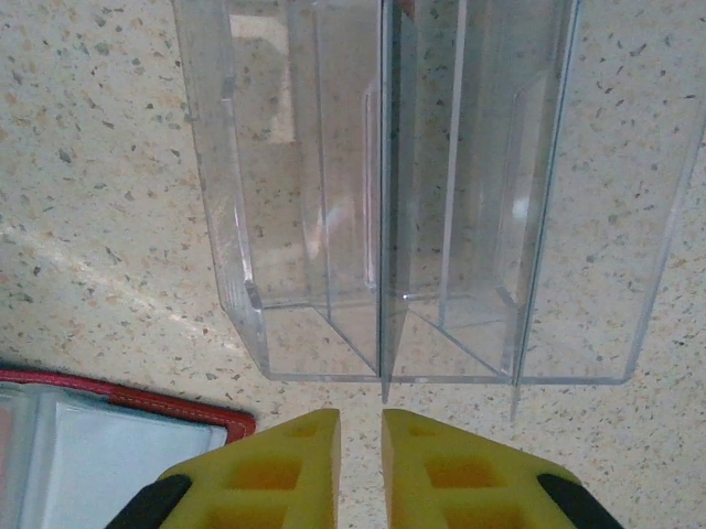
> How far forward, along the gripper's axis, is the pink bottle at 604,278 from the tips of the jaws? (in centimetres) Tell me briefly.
This image doesn't seem to have a pink bottle in it.
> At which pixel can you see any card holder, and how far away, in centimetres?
145,400, 16.9 centimeters
